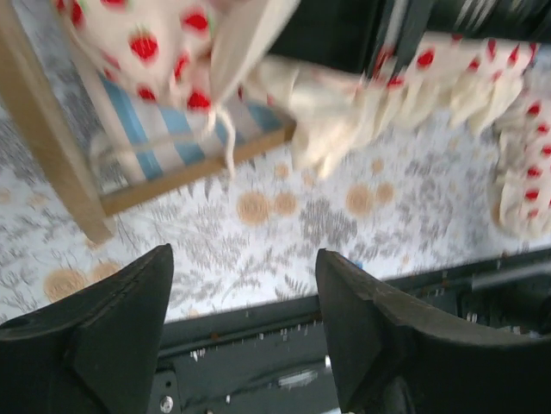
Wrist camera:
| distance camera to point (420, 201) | 21 inches. |
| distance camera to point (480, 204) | 23 inches. |
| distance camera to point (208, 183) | 16 inches. |
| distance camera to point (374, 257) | 20 inches. |
